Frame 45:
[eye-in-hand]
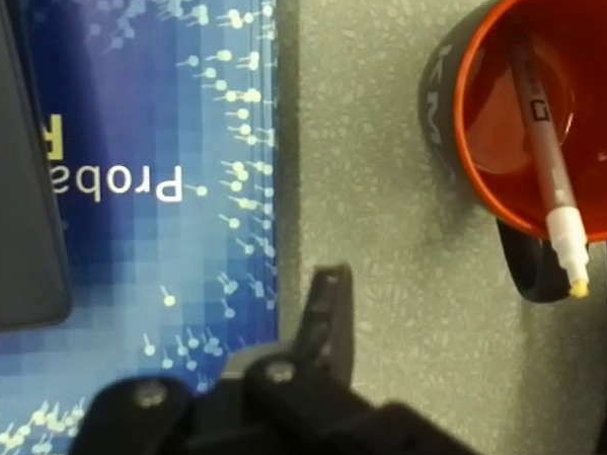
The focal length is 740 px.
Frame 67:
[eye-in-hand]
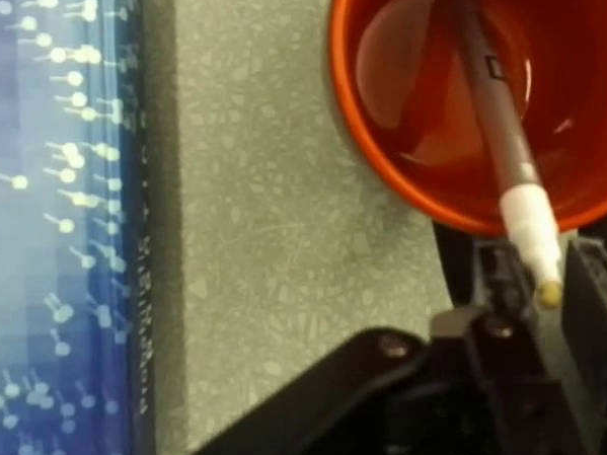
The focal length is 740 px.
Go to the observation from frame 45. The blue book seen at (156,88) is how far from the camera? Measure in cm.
26.8

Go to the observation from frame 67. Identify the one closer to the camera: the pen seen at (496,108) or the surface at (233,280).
pen seen at (496,108)

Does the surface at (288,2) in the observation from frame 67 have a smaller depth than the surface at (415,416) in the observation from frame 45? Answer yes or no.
no

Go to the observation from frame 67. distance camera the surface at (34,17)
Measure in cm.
20.7

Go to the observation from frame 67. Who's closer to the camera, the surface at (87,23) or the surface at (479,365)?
surface at (479,365)

